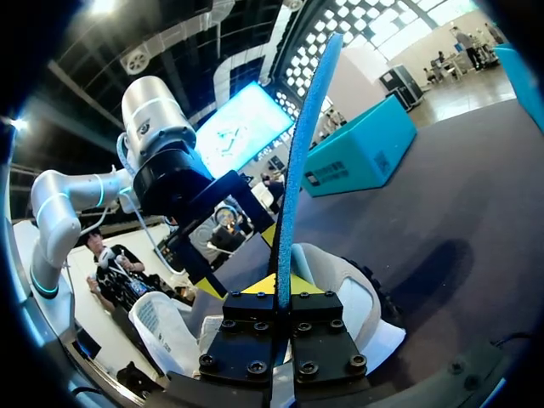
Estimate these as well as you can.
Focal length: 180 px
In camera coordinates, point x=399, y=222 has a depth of 22.7 centimeters.
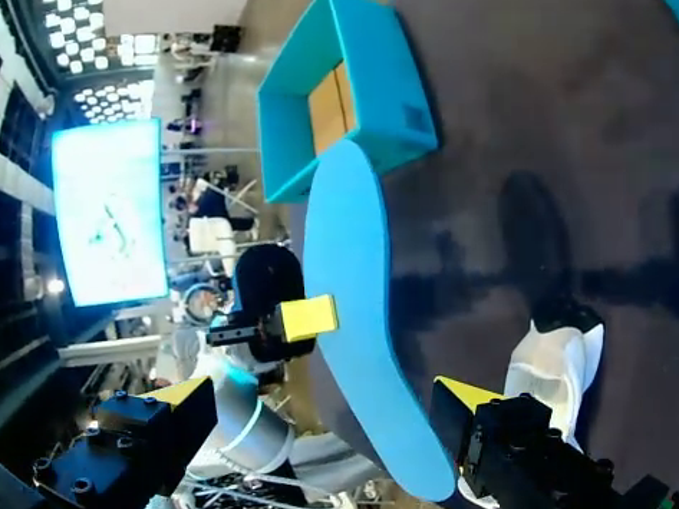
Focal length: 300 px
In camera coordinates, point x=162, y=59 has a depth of 486.6 centimeters.
